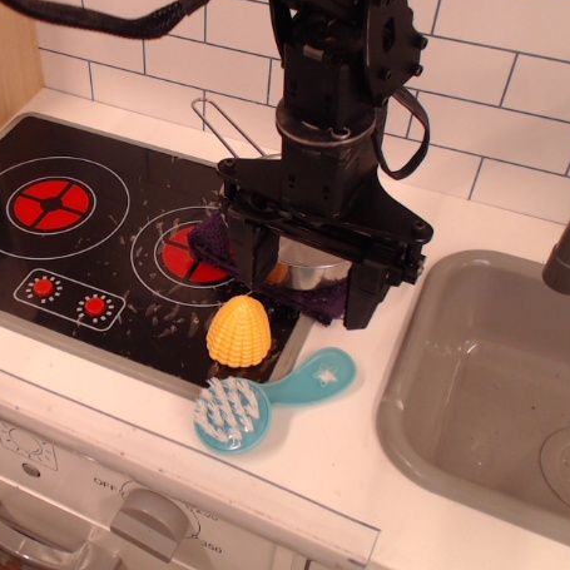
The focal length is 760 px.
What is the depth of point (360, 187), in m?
0.338
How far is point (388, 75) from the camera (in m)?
0.283
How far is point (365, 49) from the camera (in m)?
0.263
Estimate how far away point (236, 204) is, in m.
0.360
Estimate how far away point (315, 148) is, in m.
0.296
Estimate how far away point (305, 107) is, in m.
0.297
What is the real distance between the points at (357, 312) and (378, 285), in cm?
2.5
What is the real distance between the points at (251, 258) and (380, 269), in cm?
6.8
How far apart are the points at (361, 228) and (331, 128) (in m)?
0.051
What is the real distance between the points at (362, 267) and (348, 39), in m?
0.100
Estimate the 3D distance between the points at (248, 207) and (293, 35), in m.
0.095
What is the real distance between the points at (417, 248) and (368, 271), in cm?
2.2
